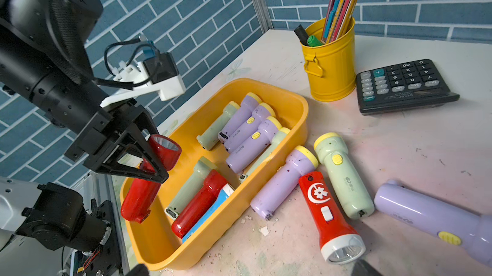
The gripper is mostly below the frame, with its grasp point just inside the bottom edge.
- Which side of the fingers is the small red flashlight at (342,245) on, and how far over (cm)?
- right 10.7 cm
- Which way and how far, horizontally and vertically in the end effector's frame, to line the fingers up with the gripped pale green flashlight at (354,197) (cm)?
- right 13.8 cm / down 7.6 cm
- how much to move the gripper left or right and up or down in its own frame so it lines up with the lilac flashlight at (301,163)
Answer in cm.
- right 8.6 cm / down 6.7 cm
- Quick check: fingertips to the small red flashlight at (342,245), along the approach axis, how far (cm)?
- about 9.9 cm
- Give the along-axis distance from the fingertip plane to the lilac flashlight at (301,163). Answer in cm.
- about 21.5 cm
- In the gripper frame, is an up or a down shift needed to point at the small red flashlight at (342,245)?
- down
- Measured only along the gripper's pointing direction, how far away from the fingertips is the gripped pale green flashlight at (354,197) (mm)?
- about 149 mm
